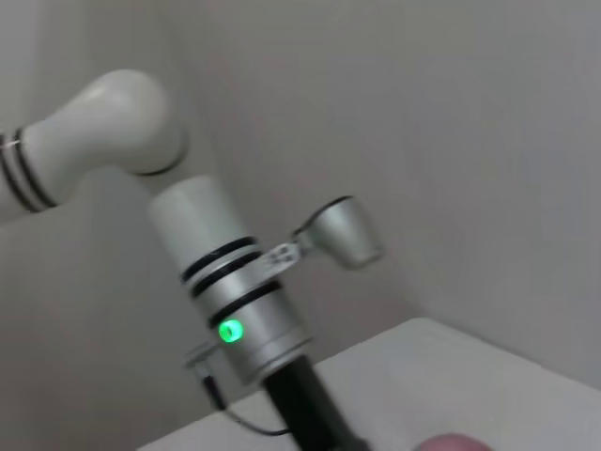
<question>Can you see whether point (521, 360) or point (99, 375) is farther from the camera?</question>
<answer>Point (99, 375)</answer>
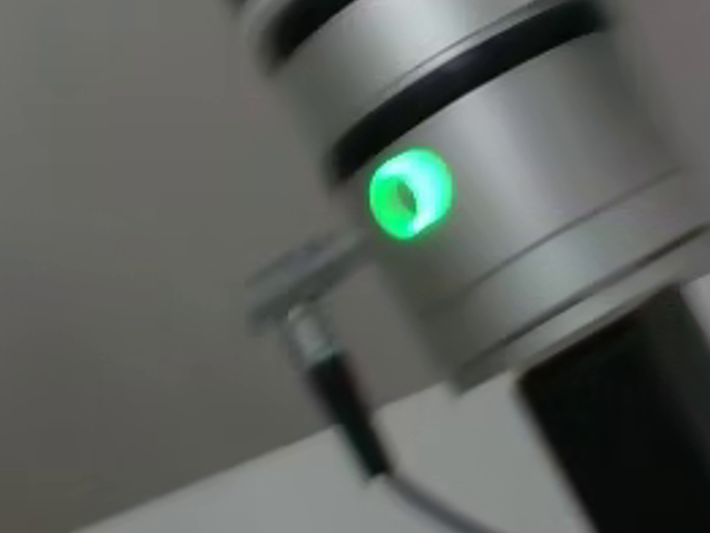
<question>Can you see whether point (63, 324) or point (428, 447) is farther from the camera?</question>
<answer>Point (63, 324)</answer>
